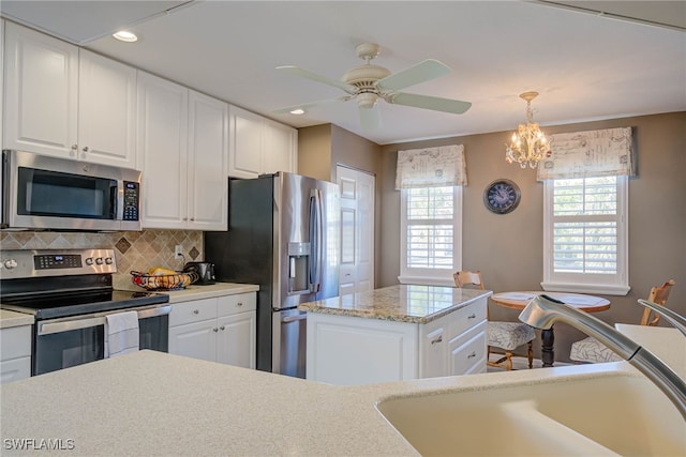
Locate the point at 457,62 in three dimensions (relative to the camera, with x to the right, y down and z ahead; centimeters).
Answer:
(73, -107, 273)

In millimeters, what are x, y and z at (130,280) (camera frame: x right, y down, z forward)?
(-1550, 383, 3090)

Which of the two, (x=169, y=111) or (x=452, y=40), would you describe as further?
(x=169, y=111)

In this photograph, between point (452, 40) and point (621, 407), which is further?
point (452, 40)

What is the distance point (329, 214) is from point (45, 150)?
215 cm

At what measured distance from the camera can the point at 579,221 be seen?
4.05 metres

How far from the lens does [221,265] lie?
357 centimetres

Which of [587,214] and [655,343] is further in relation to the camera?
[587,214]

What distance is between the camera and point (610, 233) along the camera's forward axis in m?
3.93

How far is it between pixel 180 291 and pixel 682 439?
2664 mm

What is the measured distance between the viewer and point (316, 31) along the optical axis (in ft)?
7.67

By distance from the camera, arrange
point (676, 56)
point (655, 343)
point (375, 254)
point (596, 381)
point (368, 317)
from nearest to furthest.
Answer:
point (596, 381) → point (655, 343) → point (368, 317) → point (676, 56) → point (375, 254)

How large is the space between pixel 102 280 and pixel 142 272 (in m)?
0.32

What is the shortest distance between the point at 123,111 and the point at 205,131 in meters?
0.67

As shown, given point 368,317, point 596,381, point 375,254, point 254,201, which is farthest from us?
point 375,254

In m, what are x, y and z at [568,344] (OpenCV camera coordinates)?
(2.17, 1.11, 4.08)

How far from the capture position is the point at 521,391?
104 cm

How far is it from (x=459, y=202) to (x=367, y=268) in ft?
4.13

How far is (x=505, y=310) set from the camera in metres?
4.34

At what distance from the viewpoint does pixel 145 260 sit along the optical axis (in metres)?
3.21

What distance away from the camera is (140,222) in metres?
2.81

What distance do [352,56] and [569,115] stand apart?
2.37 metres

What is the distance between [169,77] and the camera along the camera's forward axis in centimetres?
302
